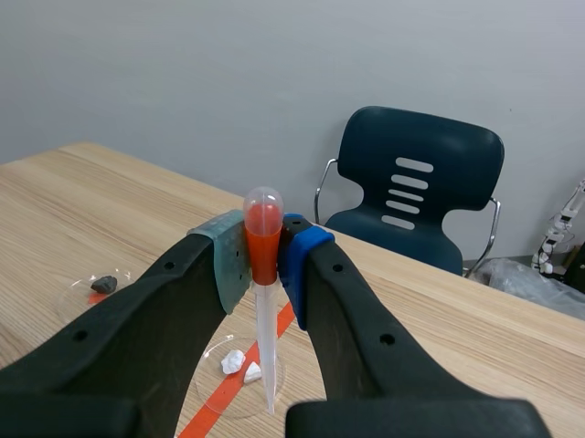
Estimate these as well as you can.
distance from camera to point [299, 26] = 96.8 cm
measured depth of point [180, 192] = 67.3 cm
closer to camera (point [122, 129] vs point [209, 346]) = Point [209, 346]
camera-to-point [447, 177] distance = 101.2 cm
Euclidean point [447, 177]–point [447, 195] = 6.0 cm
